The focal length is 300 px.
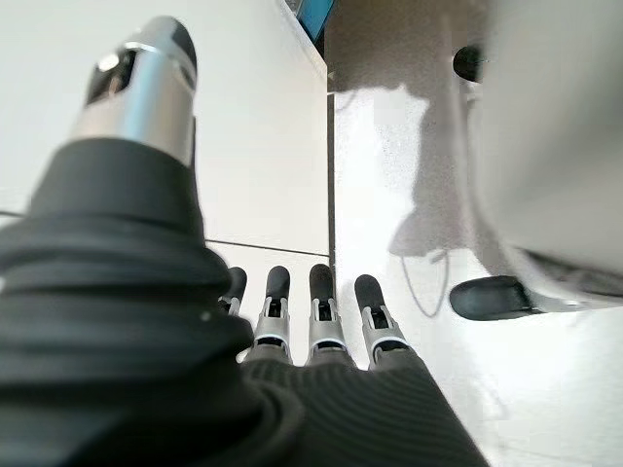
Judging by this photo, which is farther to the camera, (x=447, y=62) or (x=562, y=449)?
(x=447, y=62)

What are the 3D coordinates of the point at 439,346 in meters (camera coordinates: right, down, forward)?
(0.245, 0.220, 0.527)

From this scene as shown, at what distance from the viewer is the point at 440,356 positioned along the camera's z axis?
0.52 meters

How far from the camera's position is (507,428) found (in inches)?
18.29

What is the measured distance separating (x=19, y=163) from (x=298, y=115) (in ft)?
1.31

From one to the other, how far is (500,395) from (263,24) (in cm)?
65.2

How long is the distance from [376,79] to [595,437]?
69.1cm

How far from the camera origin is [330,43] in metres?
0.75

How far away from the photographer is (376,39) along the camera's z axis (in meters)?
0.70

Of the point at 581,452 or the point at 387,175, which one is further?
the point at 387,175

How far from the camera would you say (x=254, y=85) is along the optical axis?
412 mm

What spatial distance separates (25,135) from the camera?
0.19 meters

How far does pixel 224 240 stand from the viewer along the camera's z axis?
0.33 metres

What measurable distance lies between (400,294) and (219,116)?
1.453 feet

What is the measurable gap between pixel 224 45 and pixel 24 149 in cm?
25.3

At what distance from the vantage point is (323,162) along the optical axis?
1.959ft

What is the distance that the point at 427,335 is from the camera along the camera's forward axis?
1.767 ft

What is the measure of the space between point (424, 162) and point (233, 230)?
1.414 feet

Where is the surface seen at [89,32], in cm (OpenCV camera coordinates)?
(-15.0, -13.5, 23.0)

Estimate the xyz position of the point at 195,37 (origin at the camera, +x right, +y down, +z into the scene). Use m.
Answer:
(-0.103, -0.186, 0.325)
